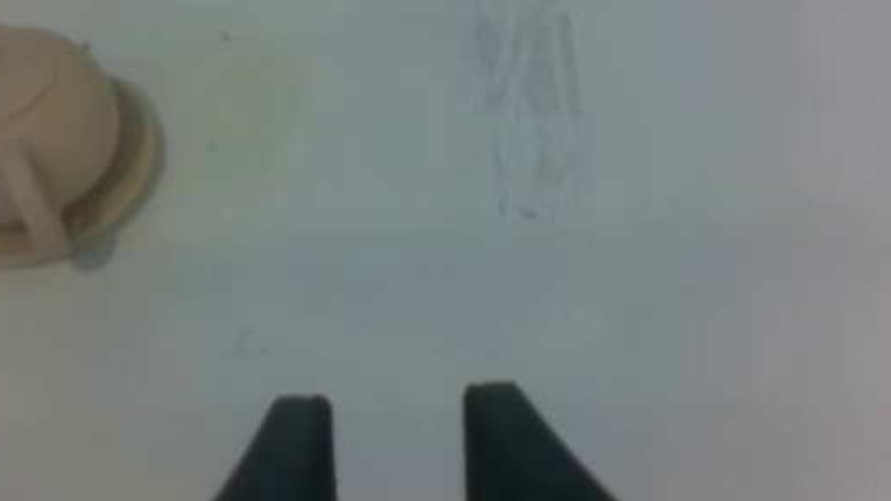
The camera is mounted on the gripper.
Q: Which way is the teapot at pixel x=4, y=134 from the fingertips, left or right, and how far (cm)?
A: 13.2 centimetres left or so.
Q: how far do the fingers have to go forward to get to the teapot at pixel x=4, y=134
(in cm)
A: It's 28.0 centimetres.
